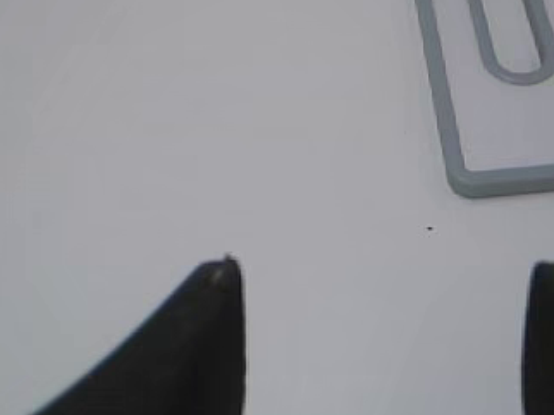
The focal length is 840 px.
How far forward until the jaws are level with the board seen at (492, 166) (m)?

0.258 metres

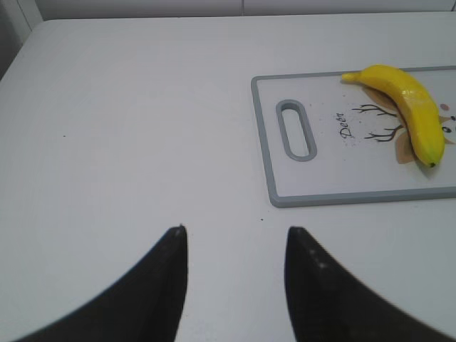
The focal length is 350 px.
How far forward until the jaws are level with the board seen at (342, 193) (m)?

0.258 metres

